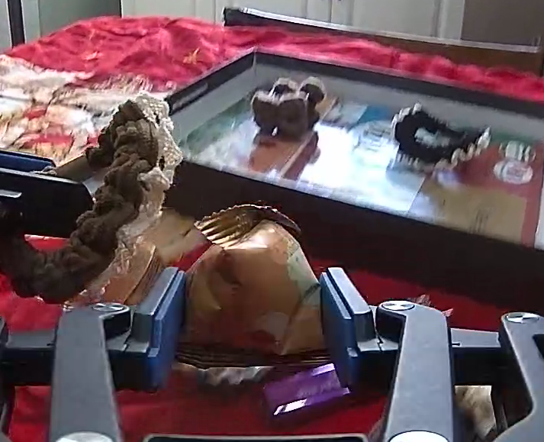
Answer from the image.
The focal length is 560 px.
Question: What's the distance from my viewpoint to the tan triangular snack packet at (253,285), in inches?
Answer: 5.3 inches

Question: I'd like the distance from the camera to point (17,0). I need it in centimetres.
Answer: 173.6 centimetres

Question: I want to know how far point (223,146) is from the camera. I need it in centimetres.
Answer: 41.7 centimetres

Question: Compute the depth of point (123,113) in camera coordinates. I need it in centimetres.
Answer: 17.5 centimetres

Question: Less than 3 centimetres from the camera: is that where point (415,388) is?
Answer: no

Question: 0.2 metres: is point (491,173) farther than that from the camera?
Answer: yes

